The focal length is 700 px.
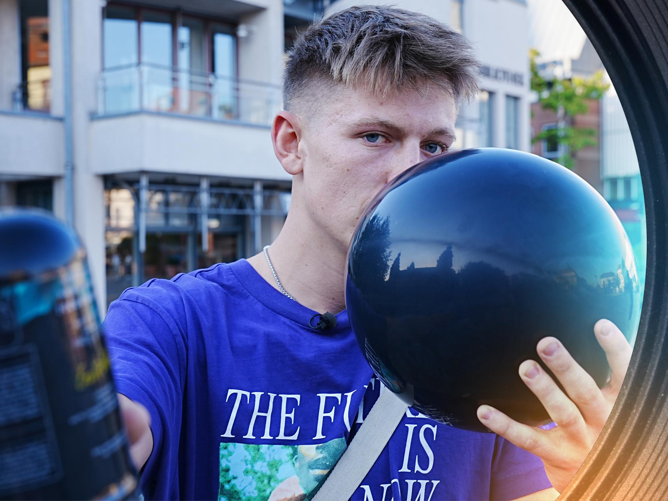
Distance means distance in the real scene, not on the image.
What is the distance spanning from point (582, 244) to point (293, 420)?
97cm

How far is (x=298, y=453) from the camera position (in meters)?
1.87

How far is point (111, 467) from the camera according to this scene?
30.4 inches

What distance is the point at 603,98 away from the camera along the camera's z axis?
22.6 metres

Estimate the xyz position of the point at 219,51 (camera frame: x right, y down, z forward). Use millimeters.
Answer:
(-2453, -4258, 15148)

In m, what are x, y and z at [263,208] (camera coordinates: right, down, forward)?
(-1.53, -0.92, 15.29)

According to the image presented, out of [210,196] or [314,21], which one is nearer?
[314,21]

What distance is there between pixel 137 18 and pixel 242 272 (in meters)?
13.2

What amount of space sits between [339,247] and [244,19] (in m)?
14.1

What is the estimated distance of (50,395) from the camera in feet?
2.44

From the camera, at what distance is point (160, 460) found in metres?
1.81

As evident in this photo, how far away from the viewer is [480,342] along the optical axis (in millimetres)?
1195

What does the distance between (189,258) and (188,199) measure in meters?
1.23

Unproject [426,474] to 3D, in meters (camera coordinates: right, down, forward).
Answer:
(0.26, 0.63, 1.98)

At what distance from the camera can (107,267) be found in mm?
13326

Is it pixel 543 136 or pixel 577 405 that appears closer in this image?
pixel 577 405

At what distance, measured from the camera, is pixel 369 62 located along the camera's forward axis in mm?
1900

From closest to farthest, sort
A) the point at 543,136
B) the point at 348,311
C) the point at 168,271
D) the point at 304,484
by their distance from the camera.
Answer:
the point at 348,311, the point at 304,484, the point at 168,271, the point at 543,136

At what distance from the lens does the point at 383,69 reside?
1879 millimetres

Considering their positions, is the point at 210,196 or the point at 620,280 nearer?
the point at 620,280

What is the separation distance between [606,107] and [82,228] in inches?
748

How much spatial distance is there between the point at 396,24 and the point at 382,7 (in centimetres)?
21

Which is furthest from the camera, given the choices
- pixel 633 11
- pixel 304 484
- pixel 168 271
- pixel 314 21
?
pixel 168 271
